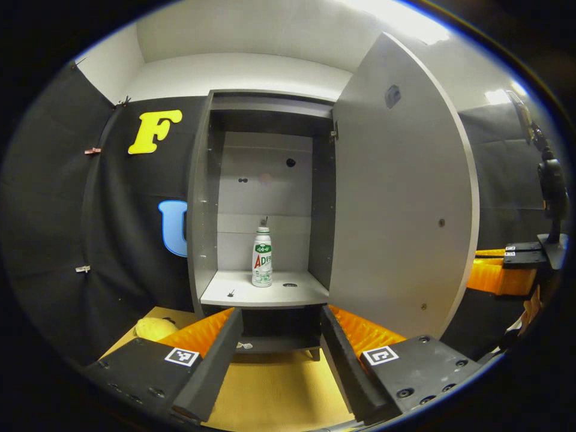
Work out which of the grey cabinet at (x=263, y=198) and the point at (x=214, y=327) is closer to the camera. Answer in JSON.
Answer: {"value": "point at (x=214, y=327)"}
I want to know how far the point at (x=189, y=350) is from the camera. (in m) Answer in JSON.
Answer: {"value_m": 0.07}
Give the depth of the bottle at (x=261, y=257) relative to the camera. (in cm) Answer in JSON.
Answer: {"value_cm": 57}
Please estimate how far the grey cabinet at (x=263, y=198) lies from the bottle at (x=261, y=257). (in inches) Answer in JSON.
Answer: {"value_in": 11}
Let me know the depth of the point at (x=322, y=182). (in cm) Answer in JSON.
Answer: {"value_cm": 62}
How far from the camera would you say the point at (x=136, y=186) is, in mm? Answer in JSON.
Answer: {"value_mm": 759}
